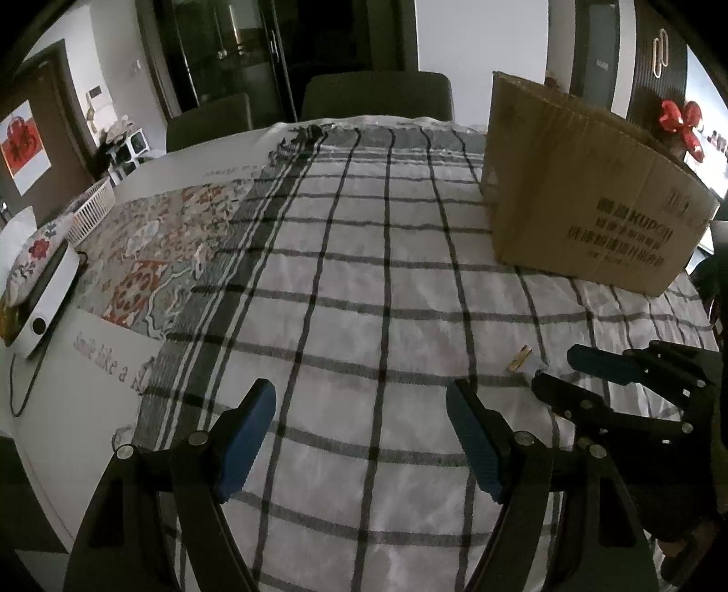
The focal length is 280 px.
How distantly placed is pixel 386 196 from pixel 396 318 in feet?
0.550

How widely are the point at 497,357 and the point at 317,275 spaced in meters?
0.160

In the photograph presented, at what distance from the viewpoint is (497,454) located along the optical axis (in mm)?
65

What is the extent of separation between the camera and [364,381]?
179 millimetres

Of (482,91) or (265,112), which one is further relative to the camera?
(265,112)

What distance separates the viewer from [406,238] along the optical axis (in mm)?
257

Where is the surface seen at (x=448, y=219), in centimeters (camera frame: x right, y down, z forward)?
(9.1, -9.3, 27.1)

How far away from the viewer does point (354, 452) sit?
6.00 inches

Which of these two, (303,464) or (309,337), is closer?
(303,464)

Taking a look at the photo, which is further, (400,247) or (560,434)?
(400,247)

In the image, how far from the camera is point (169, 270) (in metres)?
0.272

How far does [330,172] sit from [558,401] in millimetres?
368

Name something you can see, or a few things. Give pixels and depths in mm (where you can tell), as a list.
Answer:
- long table [82, 401]
- dark glass cabinet [237, 50]
- checked cloth [364, 292]: 223 mm
- red paper decoration [23, 146]

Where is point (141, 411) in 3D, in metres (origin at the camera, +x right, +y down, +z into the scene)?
(-0.186, 0.087, 0.171)

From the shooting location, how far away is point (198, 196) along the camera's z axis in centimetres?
37.9

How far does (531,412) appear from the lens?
0.498 feet

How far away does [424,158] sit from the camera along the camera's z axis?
36.4 cm

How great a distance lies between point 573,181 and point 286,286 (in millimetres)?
244
